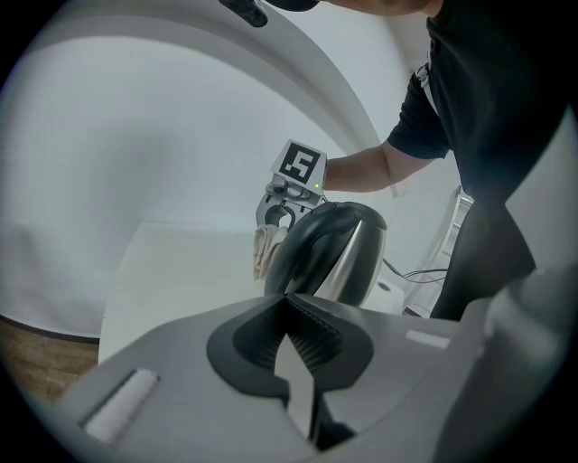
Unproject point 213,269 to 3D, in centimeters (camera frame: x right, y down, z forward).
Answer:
(-16.4, 8.5, 27.5)

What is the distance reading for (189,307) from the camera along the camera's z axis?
17.2 centimetres

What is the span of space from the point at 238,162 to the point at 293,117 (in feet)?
0.979

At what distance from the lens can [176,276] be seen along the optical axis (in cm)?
21.2

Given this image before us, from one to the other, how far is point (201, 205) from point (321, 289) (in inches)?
17.79

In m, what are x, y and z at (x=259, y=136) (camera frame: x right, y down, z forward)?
(-0.099, -0.338, 0.425)

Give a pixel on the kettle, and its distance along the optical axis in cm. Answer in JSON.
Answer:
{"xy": [336, 256], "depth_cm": 14.4}

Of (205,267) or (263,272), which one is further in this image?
(205,267)

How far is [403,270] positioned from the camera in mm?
1503

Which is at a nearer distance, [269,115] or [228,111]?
[228,111]

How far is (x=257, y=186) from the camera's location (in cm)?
51.4

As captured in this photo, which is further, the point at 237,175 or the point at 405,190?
the point at 405,190

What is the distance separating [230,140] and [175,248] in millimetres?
362

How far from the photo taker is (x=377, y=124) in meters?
0.577

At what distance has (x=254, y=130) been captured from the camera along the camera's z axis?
40.5cm

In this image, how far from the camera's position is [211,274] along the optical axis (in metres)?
0.257

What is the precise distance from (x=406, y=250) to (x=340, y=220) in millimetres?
2075

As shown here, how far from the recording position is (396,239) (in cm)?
158.2
